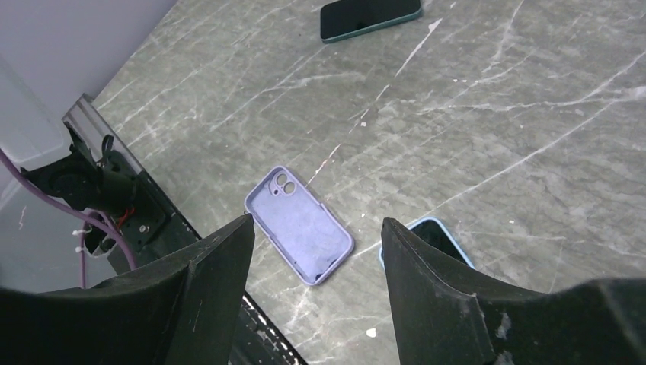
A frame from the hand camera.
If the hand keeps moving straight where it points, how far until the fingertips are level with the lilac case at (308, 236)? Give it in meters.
0.124 m
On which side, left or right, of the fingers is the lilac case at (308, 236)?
Left
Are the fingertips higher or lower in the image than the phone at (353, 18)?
Lower
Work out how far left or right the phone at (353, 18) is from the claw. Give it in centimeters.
Right by 3.9 cm
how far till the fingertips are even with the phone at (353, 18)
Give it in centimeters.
40.7 cm
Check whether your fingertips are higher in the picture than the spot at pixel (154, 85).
No
